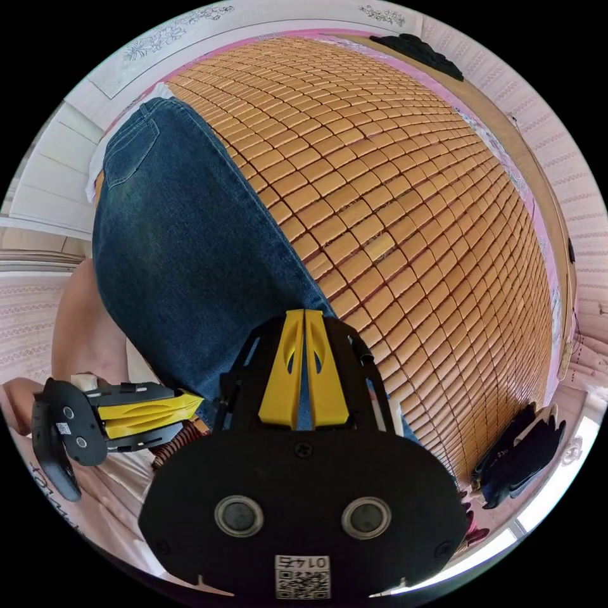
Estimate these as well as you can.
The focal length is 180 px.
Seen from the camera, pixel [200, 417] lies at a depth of 18.6 centimeters.
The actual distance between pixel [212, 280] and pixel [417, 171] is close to 30.2 centimeters.
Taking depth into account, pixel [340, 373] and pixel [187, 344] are 17.6 centimeters apart.
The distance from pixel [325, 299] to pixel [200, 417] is 22.0 centimeters.
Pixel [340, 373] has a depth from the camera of 7.5 centimeters.
